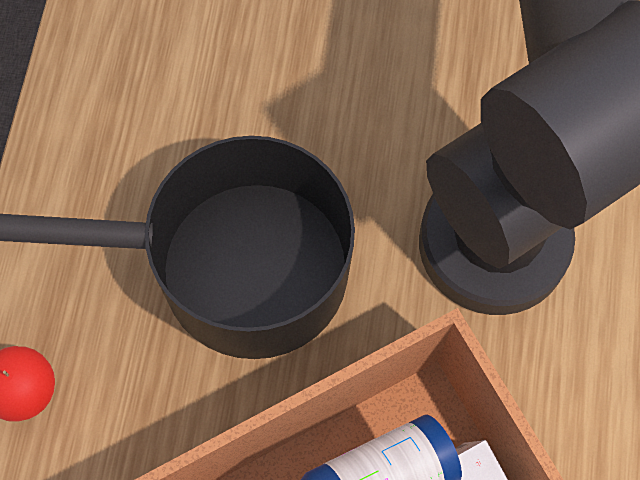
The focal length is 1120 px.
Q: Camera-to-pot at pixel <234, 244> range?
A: 99.6 centimeters
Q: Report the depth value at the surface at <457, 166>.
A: 80.8 centimeters
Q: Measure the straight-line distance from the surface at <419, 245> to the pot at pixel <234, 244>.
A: 16.5 centimeters
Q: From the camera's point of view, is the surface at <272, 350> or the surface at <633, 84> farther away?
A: the surface at <272, 350>
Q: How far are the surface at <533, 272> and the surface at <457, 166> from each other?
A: 18.8 centimeters
